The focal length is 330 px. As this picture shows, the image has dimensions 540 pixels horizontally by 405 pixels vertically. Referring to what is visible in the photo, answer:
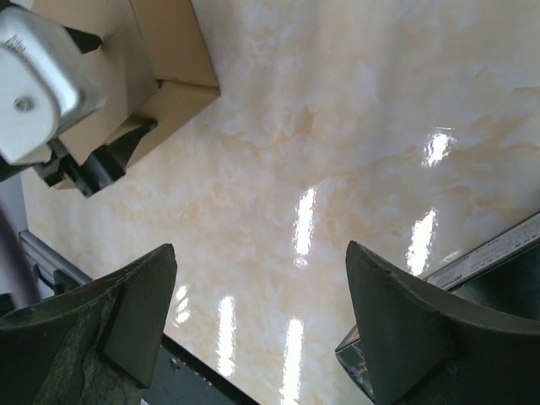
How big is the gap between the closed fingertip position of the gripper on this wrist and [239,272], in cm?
17.3

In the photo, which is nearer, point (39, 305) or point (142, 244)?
point (39, 305)

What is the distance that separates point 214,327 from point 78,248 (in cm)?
33.7

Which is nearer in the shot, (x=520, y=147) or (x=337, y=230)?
(x=520, y=147)

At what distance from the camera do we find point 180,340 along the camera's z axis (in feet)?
1.316

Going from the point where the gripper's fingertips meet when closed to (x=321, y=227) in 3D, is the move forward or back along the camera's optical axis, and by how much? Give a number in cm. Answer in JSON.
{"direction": "forward", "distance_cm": 10.0}

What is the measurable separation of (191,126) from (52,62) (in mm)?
196

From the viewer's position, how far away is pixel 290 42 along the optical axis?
0.779ft

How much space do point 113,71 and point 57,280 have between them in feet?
1.616

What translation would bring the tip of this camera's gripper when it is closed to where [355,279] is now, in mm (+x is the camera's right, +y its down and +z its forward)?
(39, 10, -13)

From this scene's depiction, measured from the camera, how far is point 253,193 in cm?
28.5

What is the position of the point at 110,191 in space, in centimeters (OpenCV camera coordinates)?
(-21.5, -1.9, 44.4)

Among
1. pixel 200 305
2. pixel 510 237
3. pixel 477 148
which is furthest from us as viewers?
pixel 200 305

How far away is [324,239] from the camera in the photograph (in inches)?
9.82

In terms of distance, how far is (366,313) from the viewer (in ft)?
0.395

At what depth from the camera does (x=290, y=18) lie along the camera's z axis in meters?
0.234

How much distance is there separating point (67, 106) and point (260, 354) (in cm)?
26.9

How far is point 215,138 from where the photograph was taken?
30.2 cm

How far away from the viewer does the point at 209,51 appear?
0.946 ft

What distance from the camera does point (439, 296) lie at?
8.9 cm

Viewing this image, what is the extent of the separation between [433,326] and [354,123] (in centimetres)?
16.8

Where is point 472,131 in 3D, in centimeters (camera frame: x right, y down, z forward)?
(11.1, -4.0, 17.8)

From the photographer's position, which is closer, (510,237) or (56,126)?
(56,126)

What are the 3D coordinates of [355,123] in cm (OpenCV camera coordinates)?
(5.7, -5.4, 21.8)

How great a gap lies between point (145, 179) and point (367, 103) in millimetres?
274

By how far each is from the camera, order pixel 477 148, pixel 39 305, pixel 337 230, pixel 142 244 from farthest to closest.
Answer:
pixel 142 244 → pixel 337 230 → pixel 477 148 → pixel 39 305

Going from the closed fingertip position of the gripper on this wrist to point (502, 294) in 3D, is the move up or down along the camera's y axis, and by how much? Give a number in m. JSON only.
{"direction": "down", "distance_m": 0.019}
